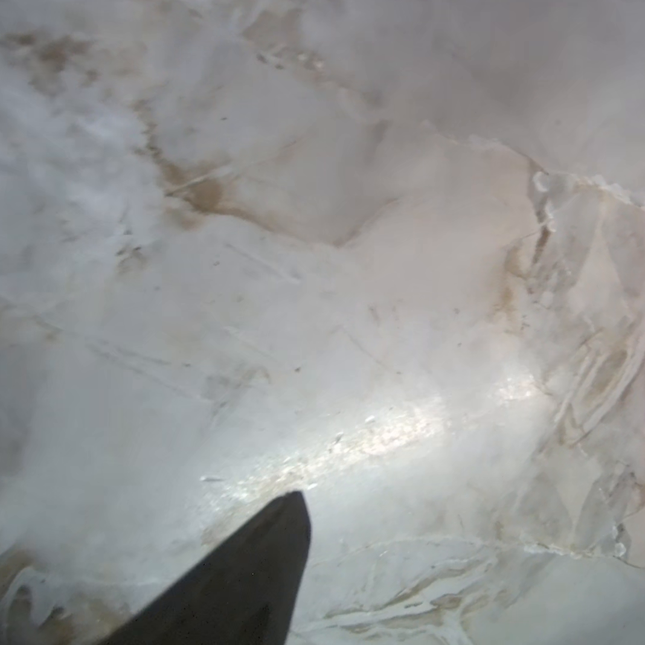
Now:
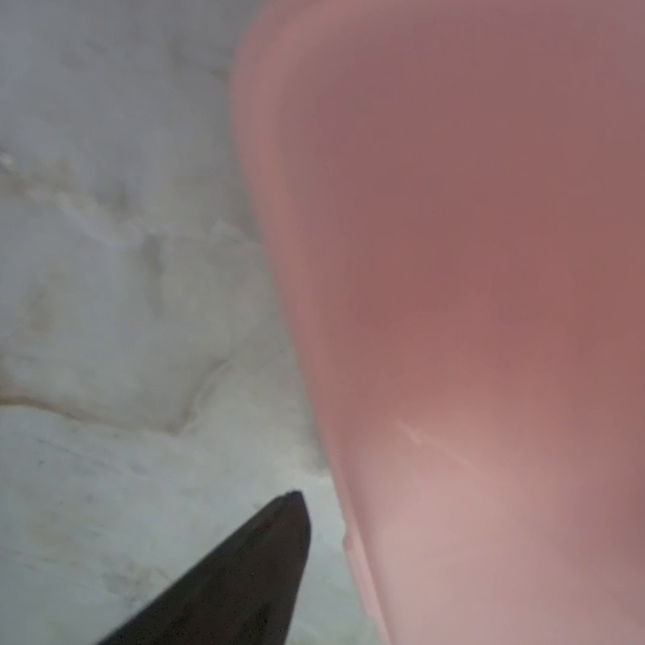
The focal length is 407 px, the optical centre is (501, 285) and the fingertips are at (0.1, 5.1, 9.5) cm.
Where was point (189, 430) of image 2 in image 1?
[349, 245]
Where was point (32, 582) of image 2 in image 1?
[129, 387]
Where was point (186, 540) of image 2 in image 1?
[303, 339]
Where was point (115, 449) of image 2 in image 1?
[285, 256]
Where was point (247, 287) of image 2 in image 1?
[427, 157]
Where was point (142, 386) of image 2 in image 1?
[333, 210]
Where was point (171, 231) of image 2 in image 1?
[397, 120]
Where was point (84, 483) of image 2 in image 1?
[243, 284]
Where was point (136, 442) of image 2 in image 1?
[306, 251]
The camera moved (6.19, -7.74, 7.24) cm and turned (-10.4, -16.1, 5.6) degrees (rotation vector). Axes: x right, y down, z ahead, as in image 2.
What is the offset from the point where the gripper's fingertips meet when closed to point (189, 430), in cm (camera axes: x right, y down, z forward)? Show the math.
Match in image 1: (349, 245)
Lens distortion: small
Without the rotation = (349, 245) rotated by (10.4, 16.1, -5.6) degrees = (461, 182)
Disparity in x = 461 - 189 = 272 px
Pixels from centre = 461 - 501 = -40 px
Depth = (focal length * move right - pixels from centre * move ahead) / disparity = (407 * 6.19 - (-40) * 7.24) / 272 = (2519.33 - (-289.6)) / 272 = 2808.93 / 272 = 10.3 cm
Right of the camera ~ -7.9 cm
Down from the camera ~ 3.4 cm
From the fingertips = (right, down, depth) - fingertips = (-7.9, 3.4, 10.3) - (0.1, 5.1, 9.5) = (-8.0, -1.7, 0.8) cm
Between the fingers? no
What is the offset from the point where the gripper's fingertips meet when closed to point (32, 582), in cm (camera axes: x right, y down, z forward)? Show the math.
Match in image 1: (129, 387)
Lens distortion: small
Without the rotation = (129, 387) rotated by (10.4, 16.1, -5.6) degrees = (312, 324)
Disparity in x = 312 - 32 = 280 px
Pixels from centre = 312 - 501 = -189 px
Depth = (focal length * move right - pixels from centre * move ahead) / disparity = (407 * 6.19 - (-189) * 7.24) / 280 = (2519.33 - (-1368.36)) / 280 = 3887.69 / 280 = 13.9 cm
Right of the camera ~ -16.1 cm
Down from the camera ~ 9.5 cm
From the fingertips = (right, down, depth) - fingertips = (-16.1, 9.5, 13.9) - (0.1, 5.1, 9.5) = (-16.2, 4.4, 4.4) cm
Between the fingers? no
